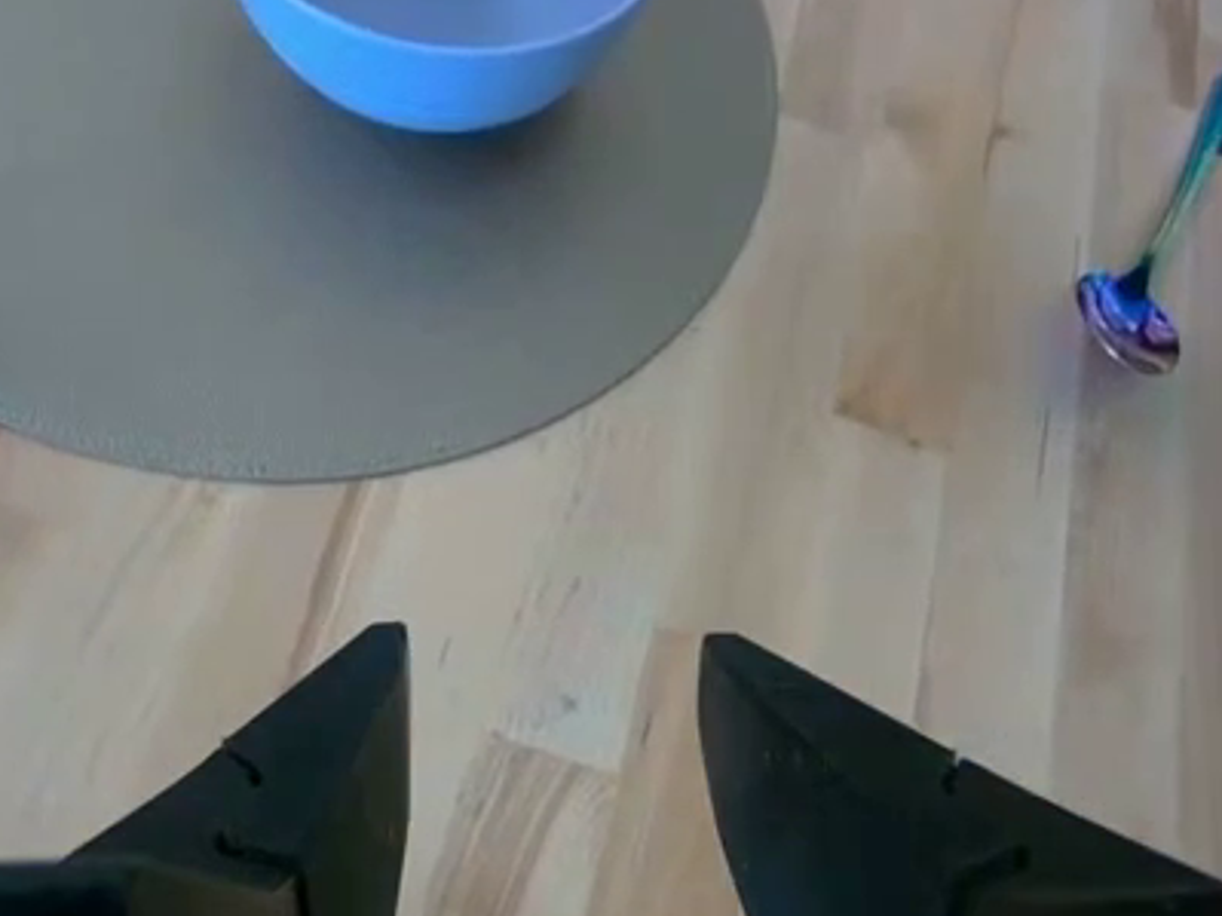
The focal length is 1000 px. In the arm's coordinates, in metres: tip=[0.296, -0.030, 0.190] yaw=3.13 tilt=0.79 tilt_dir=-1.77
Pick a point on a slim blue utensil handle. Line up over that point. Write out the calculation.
Slim blue utensil handle: at (1192, 173)
Going straight down, the gripper lands at: (395, 840)
Error right in the picture ≈ 0.319 m
Error up in the picture ≈ 0.261 m
Picture right, in the arm's axes = (cos(yaw), sin(yaw)) = (cos(3.13), sin(3.13)) = (-1.000, 0.012)
Picture up, in the arm's axes = (-sin(yaw), cos(yaw)) = (-0.012, -1.000)
Move = error right · picture right + error up · picture up = 0.319 · (-1.000, 0.012) + 0.261 · (-0.012, -1.000) = (-0.322, -0.257) m
Goal = tip + move = (0.296, -0.030) + (-0.322, -0.257) = (-0.026, -0.287) m
Length of the move = √((-0.322)² + (-0.257)²) = 0.412 m
Already lined up (within 0.02 m)? 0.412 ≥ 0.02, so no
